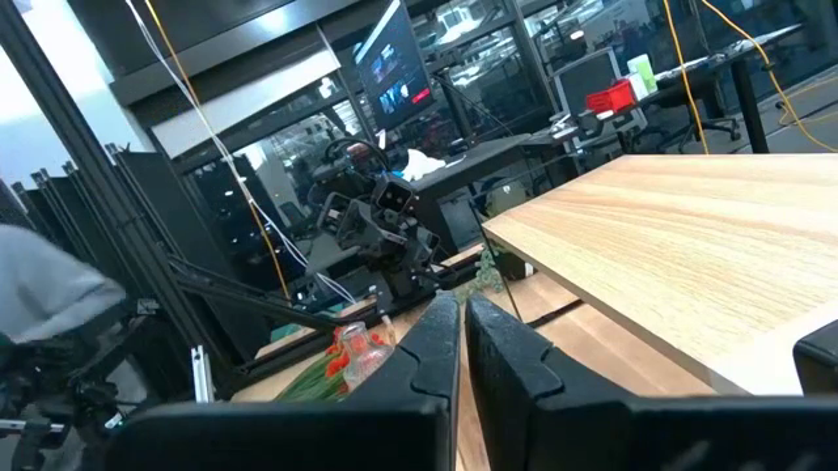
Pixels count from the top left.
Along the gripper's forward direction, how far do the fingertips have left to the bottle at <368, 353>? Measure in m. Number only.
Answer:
0.260
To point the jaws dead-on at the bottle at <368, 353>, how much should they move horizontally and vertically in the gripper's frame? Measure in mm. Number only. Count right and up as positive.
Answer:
[-70, -204]
